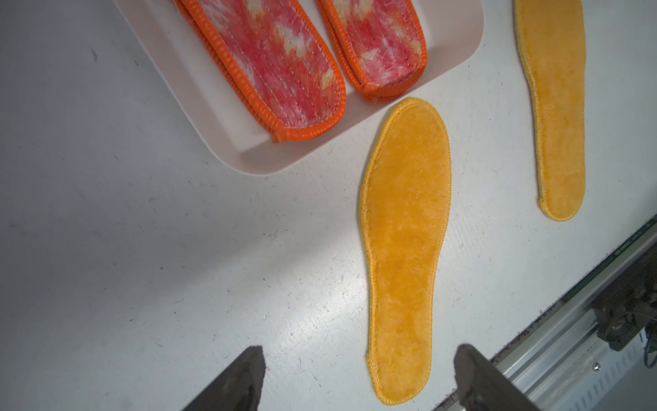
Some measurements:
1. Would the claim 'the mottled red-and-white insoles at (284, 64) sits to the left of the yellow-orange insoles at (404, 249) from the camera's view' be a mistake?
no
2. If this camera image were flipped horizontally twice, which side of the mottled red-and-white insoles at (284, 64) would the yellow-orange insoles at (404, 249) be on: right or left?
right
